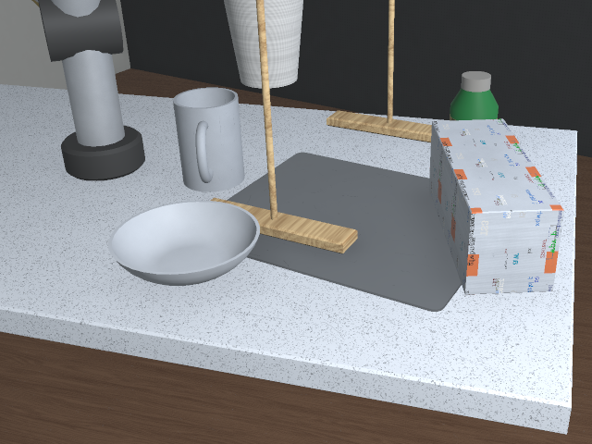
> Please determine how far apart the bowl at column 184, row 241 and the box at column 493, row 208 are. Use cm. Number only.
28.4
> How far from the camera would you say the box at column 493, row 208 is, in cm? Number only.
57.6
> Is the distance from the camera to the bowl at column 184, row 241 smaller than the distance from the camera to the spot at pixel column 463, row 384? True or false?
false
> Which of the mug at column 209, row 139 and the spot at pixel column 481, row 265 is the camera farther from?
mug at column 209, row 139
